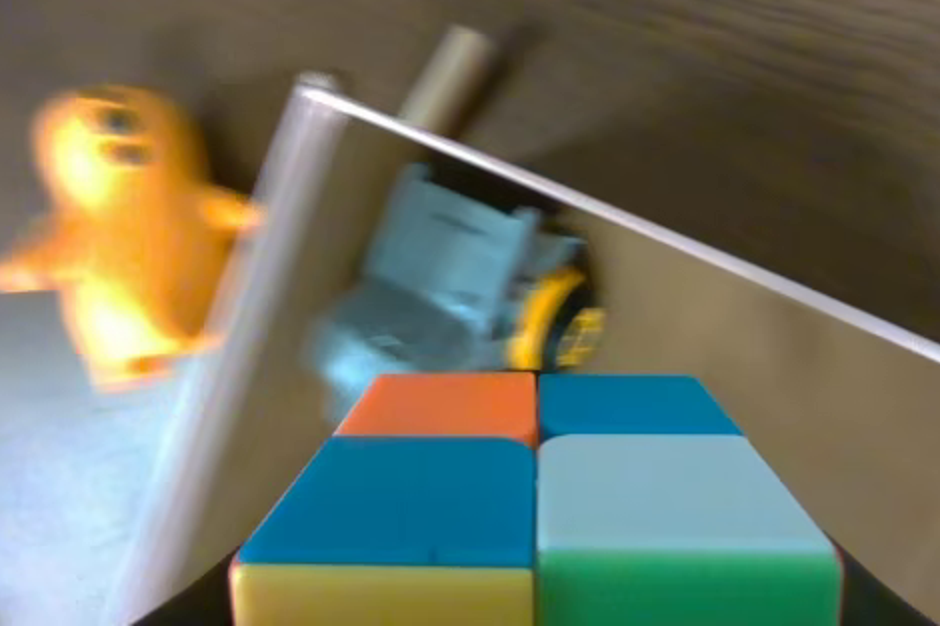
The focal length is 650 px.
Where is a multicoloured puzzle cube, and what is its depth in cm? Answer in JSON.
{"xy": [629, 527], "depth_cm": 6.0}
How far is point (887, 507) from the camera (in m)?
0.190
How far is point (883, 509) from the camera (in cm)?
19.1
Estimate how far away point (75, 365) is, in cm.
36.8
